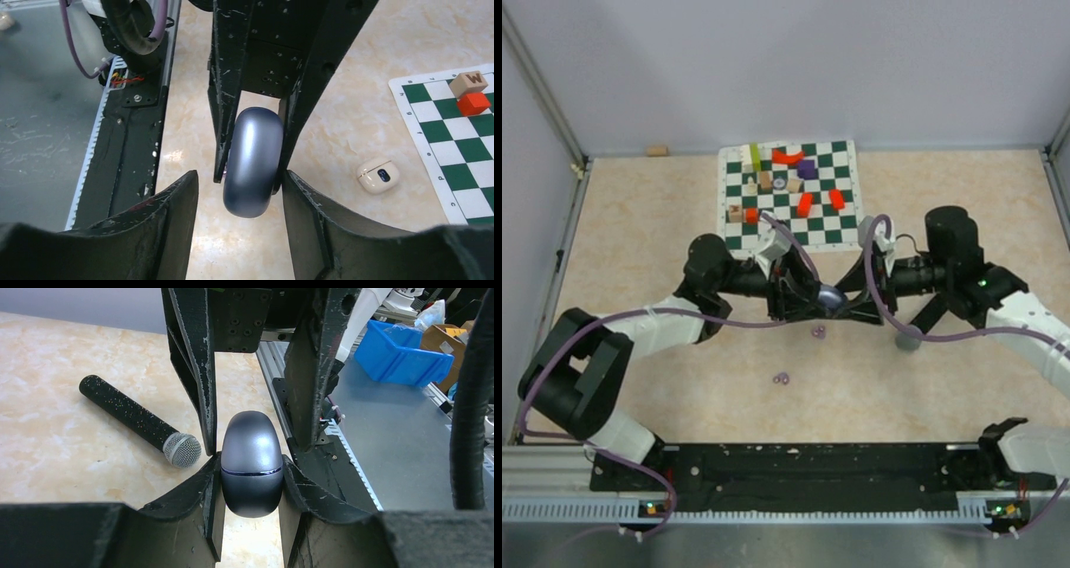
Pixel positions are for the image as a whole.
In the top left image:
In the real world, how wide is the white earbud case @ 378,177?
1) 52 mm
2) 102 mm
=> 1
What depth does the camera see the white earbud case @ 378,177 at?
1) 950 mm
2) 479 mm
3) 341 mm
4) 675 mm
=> 3
